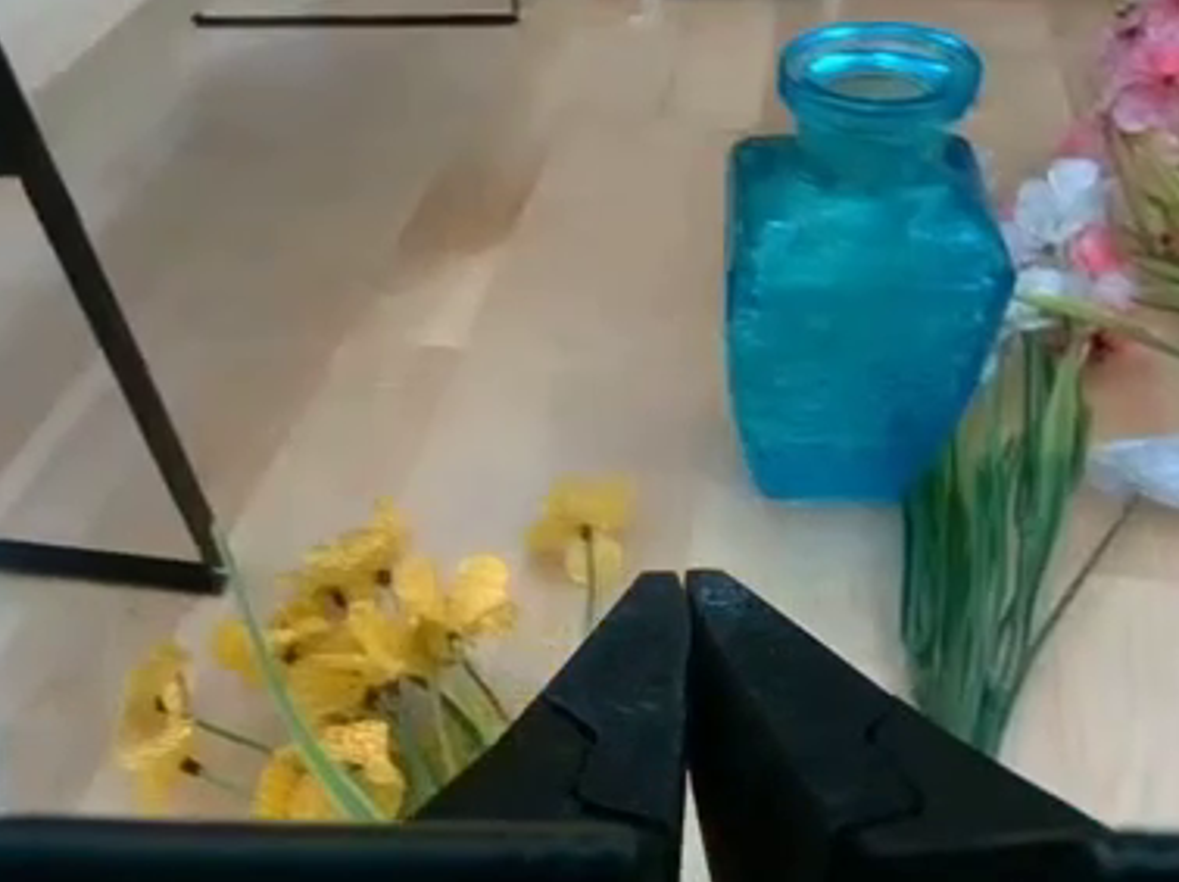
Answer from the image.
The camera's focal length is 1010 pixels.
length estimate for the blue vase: 129mm
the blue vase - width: 65mm
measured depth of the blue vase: 238mm
